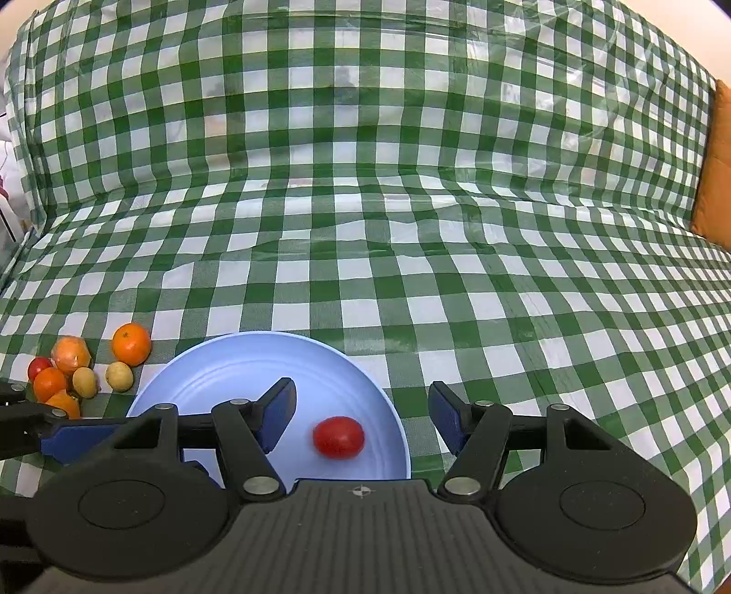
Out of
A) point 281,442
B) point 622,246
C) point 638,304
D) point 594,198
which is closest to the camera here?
point 281,442

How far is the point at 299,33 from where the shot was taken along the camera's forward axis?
0.337 meters

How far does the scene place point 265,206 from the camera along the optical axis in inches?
15.61

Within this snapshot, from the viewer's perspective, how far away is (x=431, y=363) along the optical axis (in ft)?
0.902

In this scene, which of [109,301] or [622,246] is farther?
[622,246]

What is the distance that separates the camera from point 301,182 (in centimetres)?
43.7

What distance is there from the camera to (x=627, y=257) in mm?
404

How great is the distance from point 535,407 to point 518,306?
10.8 cm

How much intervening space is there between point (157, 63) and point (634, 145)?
80.2 cm

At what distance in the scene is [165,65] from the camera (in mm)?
316

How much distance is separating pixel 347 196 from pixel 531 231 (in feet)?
0.815

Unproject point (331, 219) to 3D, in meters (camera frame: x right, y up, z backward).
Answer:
(-0.035, 0.099, -0.389)

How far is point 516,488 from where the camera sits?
0.053 metres

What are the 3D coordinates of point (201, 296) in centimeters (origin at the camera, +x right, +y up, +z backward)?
(-15.5, 0.8, -30.4)

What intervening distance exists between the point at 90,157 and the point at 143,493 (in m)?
0.564

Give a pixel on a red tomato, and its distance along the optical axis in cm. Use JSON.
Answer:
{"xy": [338, 437], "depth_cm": 20.3}

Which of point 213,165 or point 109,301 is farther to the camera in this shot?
point 213,165

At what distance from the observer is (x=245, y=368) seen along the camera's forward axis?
0.249 meters
